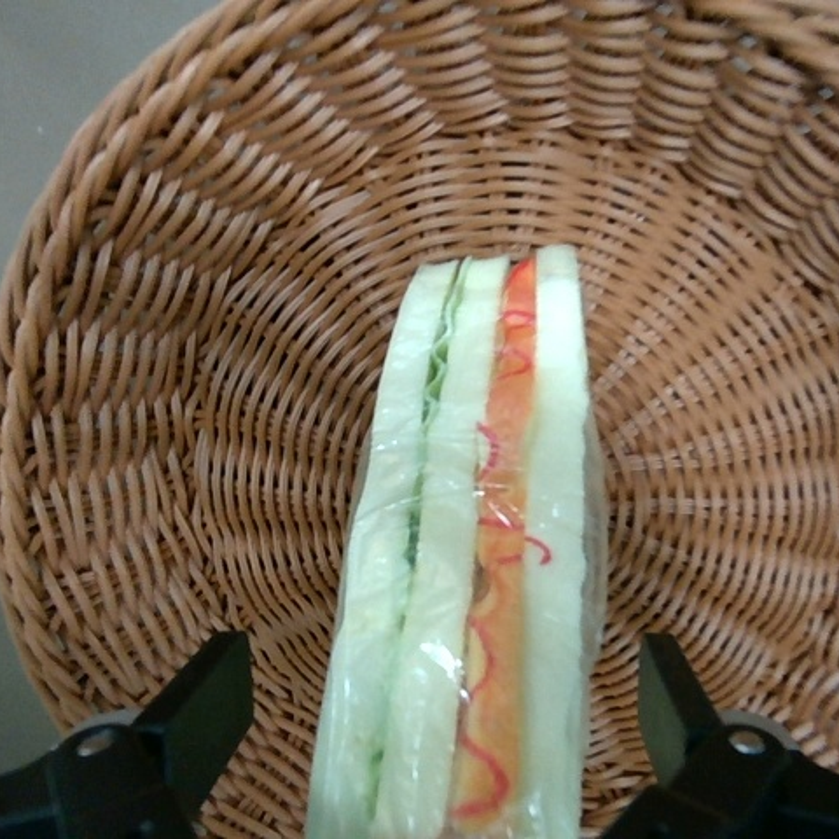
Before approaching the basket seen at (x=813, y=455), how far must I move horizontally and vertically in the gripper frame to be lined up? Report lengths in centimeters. Move the gripper 10.7 centimeters to the right and 3.7 centimeters up.
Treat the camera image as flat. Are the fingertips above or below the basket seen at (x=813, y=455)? In the camera image, the fingertips are below the basket seen at (x=813, y=455).
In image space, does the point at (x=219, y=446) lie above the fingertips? Yes.
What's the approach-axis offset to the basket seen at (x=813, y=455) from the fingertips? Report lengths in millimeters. Close to 47 millimeters.
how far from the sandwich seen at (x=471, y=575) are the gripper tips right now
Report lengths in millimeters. Distance is 40 millimeters.
